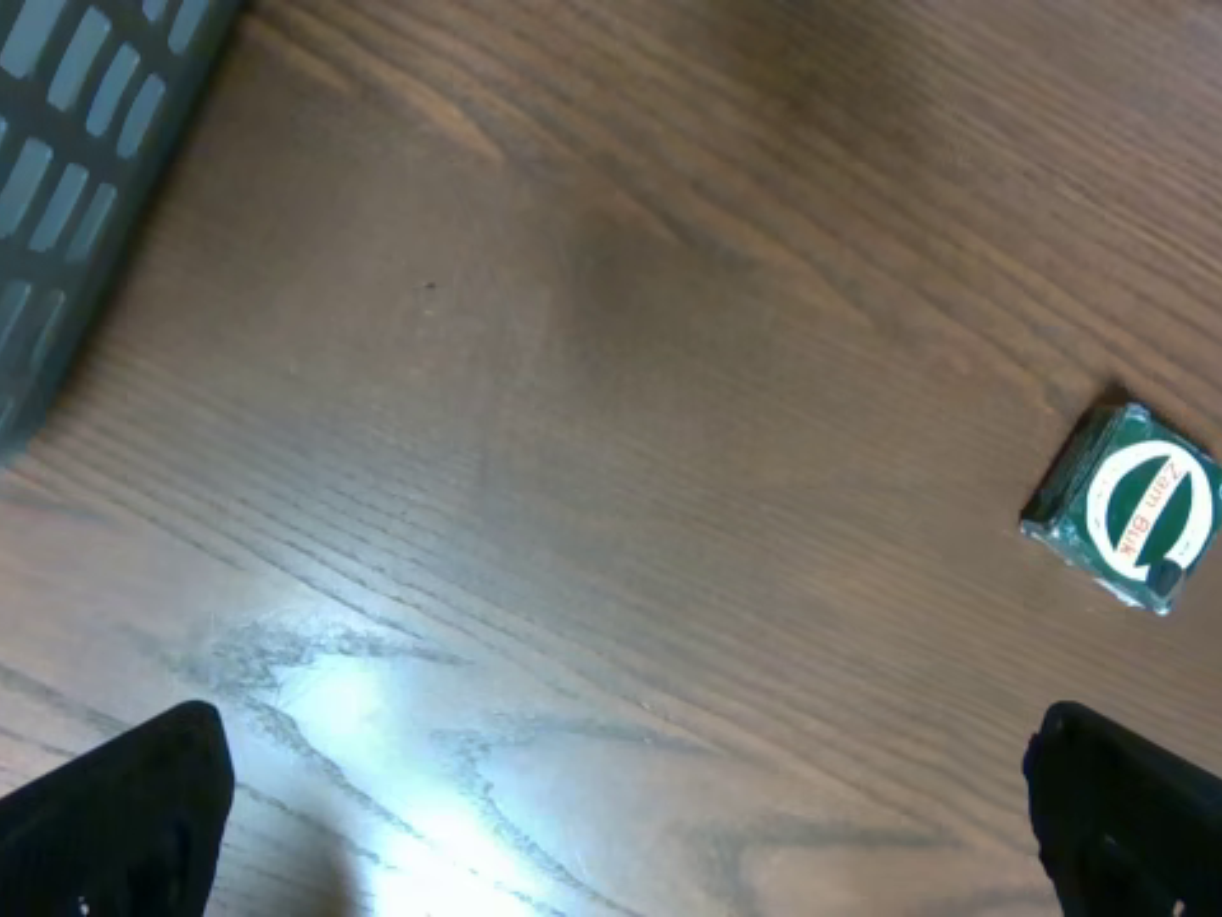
Question: How wide does the hand have to open to take the green packet at column 1134, row 500? Use cm.
Answer: 6.6 cm.

Question: The green packet at column 1134, row 500 — depth? Use cm.
Answer: 32.6 cm.

